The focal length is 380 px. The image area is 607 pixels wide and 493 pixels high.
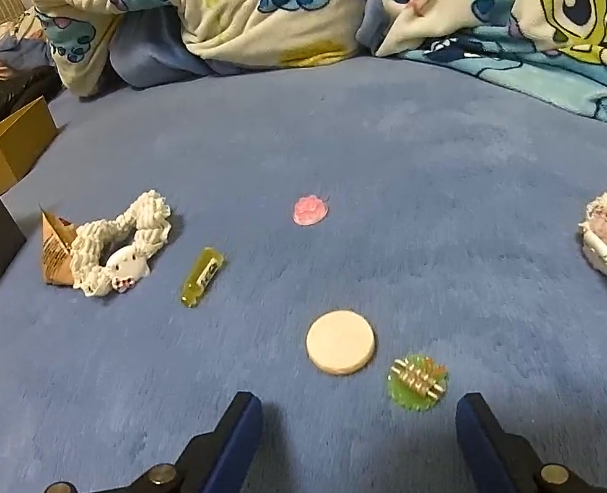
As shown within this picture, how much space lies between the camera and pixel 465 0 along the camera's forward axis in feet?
1.036

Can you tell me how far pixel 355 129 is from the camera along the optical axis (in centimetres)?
26.0

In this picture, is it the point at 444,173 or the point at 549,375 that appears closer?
the point at 549,375

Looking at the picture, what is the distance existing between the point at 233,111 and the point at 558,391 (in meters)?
0.337

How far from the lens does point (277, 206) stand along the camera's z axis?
8.22 inches

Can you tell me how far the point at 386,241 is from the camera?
170mm

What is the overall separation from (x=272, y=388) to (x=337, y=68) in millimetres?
358

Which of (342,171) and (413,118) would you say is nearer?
(342,171)

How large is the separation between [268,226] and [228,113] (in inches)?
7.71

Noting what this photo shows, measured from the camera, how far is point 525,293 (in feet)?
0.430

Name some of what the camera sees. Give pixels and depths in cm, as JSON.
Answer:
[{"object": "rumpled cartoon-monster blanket", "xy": [581, 12], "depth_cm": 25.6}]

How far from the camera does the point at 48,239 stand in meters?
0.194

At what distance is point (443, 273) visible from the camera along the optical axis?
149mm

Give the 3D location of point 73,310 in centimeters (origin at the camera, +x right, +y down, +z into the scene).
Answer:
(-13.4, 3.1, 18.8)

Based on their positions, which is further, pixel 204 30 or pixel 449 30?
pixel 204 30

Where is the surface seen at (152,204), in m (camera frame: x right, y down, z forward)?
(-0.086, -0.025, 0.204)

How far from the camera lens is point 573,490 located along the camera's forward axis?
0.052 m
